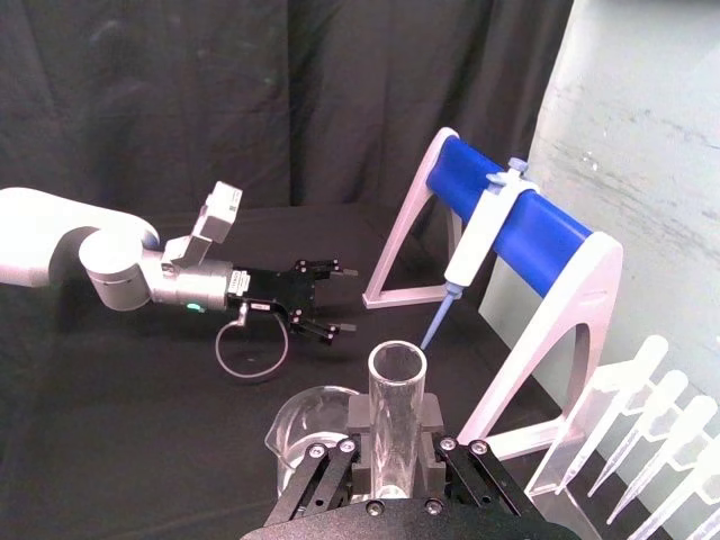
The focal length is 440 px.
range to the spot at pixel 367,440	13.9 centimeters
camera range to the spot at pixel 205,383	53.4 centimeters
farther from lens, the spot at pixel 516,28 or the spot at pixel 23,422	the spot at pixel 516,28
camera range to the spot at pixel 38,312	88.8 centimeters
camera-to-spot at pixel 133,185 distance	82.0 centimeters
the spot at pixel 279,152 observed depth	85.4 centimeters
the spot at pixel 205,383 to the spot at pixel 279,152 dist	48.6 centimeters
